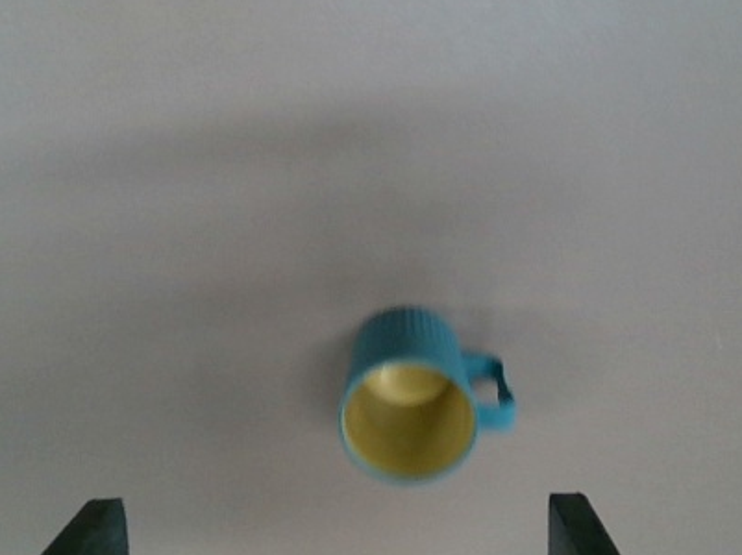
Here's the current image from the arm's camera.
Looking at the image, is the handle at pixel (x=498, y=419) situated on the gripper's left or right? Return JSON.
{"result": "right"}
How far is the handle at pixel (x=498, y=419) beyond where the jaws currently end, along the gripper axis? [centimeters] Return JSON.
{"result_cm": 30.6}
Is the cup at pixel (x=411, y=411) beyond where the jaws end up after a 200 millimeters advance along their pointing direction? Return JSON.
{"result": true}
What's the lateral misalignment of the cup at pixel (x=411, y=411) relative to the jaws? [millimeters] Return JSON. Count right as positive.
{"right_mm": 32}
